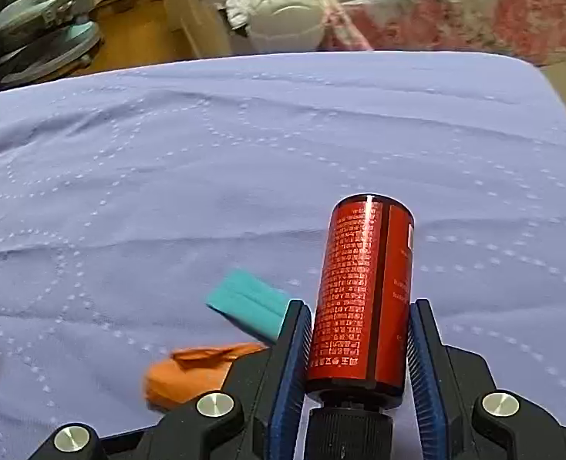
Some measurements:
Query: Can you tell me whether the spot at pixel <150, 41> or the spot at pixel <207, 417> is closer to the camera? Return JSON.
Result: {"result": "spot at pixel <207, 417>"}
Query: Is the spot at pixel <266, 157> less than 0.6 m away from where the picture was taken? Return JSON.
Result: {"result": true}
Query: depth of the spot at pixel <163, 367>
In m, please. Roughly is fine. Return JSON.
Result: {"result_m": 0.18}
